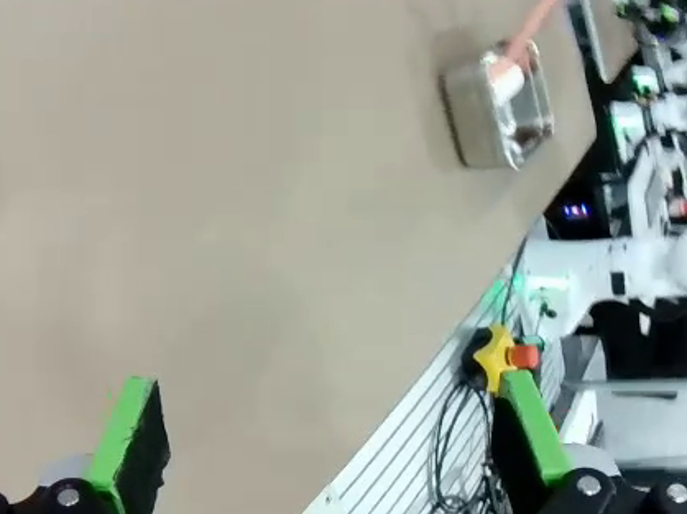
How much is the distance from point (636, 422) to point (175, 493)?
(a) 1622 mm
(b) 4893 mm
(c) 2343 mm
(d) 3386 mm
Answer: (d)
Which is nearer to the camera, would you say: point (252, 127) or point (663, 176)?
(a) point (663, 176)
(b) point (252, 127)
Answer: (b)
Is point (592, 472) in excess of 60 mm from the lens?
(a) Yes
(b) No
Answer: (a)
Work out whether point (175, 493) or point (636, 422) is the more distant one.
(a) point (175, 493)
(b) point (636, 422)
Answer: (b)
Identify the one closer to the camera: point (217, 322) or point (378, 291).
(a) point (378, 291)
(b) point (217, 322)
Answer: (b)
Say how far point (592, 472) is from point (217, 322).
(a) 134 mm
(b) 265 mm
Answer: (b)
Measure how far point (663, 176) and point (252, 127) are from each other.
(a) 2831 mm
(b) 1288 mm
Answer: (a)
